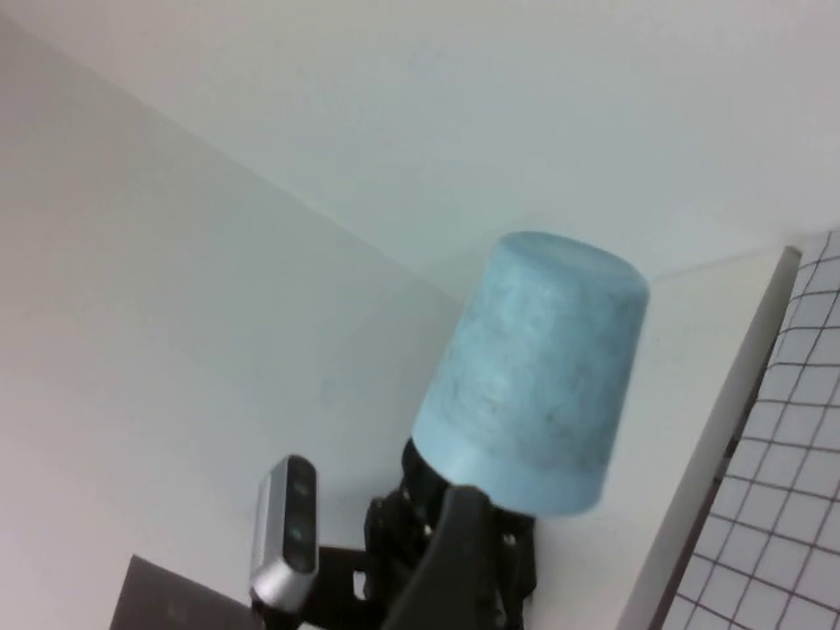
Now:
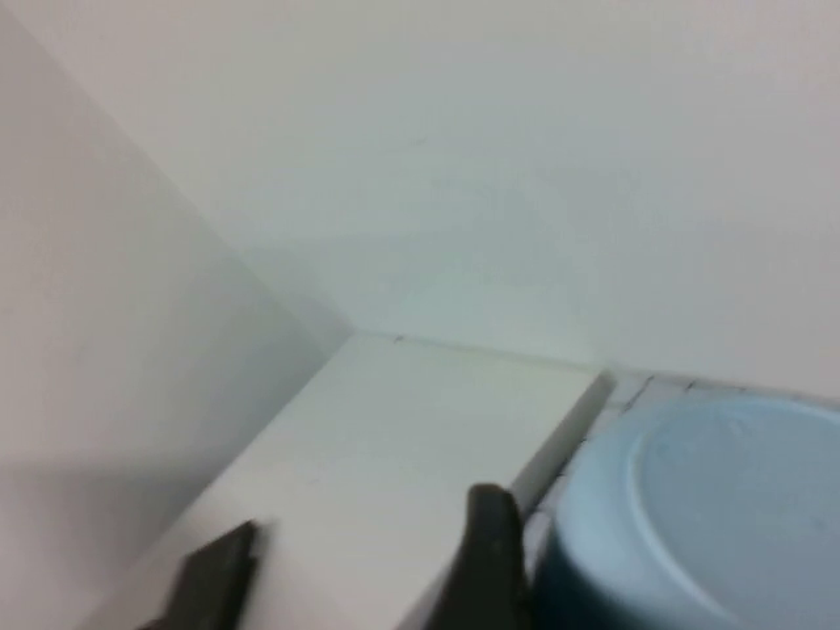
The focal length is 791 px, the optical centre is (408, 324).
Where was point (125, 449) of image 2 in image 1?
[377, 454]
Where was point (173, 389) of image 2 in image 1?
[402, 395]
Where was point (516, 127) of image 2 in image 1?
[638, 48]
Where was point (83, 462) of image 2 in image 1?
[347, 471]
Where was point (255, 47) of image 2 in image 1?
[412, 70]
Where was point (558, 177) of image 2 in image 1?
[684, 76]
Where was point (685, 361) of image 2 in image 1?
out of view
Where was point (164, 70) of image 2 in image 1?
[341, 120]
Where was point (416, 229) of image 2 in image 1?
[576, 174]
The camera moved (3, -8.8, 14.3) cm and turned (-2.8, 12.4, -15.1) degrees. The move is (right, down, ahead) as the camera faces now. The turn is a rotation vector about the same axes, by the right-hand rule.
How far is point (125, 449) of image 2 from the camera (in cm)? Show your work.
Same point in image 1: (377, 454)
Lens distortion: small
Corrected for the turn = (377, 454) rotated by (2.8, -12.4, 15.1) degrees = (175, 383)
Parallax in y = 383 - 449 = -66 px
Pixels from centre = 383 - 324 = 59 px
Depth = (focal length · move down - pixels from centre · move ahead) / parallax = (791 · (-8.8) - 59 · 14.3) / (-66) = (-6960.8 - 843.7) / (-66) = -7804.5 / (-66) = 118.2 cm
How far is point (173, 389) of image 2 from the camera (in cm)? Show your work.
Same point in image 1: (402, 395)
Lens distortion: small
Corrected for the turn = (402, 395) rotated by (2.8, -12.4, 15.1) degrees = (216, 331)
Parallax in y = 331 - 389 = -58 px
Pixels from centre = 331 - 324 = 7 px
Depth = (focal length · move down - pixels from centre · move ahead) / parallax = (791 · (-8.8) - 7 · 14.3) / (-58) = (-6960.8 - 100.1) / (-58) = -7060.9 / (-58) = 121.7 cm
